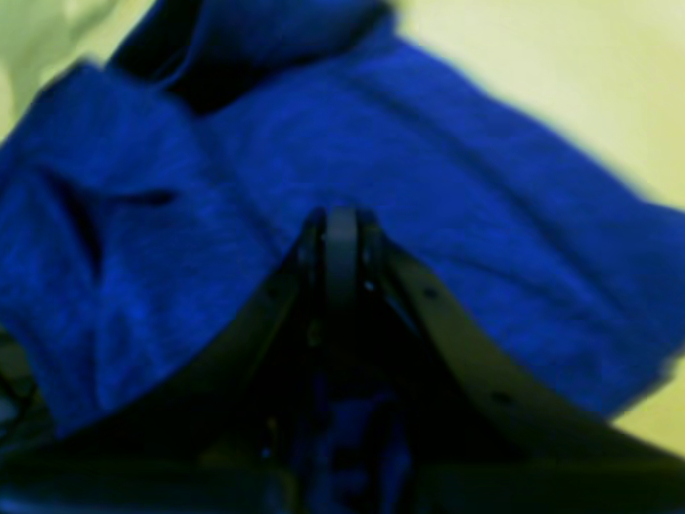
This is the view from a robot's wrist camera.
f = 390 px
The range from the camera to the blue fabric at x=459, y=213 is 14 centimetres.
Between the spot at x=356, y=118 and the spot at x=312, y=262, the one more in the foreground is the spot at x=312, y=262.
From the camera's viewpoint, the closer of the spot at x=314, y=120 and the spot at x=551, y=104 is the spot at x=551, y=104.
